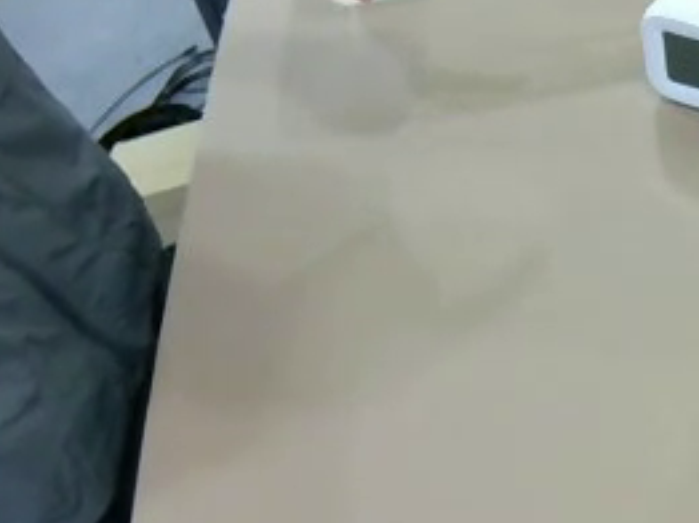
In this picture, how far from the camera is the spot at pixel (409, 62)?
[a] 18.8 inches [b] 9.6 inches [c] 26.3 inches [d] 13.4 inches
c
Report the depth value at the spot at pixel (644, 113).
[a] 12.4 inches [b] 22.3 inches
b
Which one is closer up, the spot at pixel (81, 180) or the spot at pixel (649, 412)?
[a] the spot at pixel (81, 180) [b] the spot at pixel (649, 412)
b
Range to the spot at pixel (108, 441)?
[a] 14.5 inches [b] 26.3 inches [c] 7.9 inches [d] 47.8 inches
b
